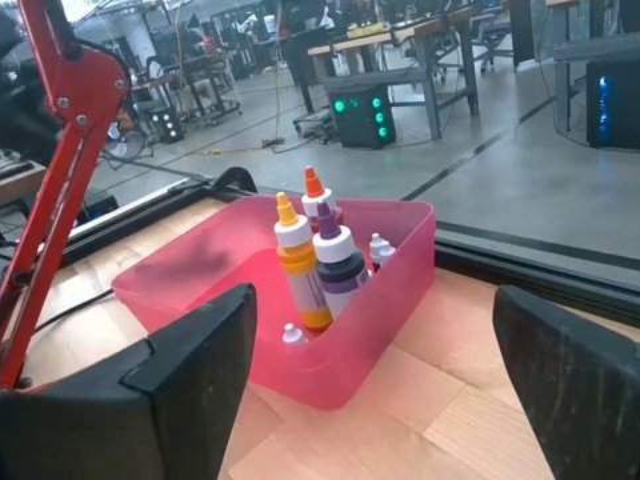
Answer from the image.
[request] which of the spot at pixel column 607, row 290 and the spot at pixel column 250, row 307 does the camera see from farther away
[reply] The farther one is the spot at pixel column 607, row 290.
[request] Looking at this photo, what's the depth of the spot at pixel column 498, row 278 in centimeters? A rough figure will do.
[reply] Depth: 35 cm.
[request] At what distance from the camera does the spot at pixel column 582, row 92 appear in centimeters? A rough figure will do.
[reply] About 267 cm.
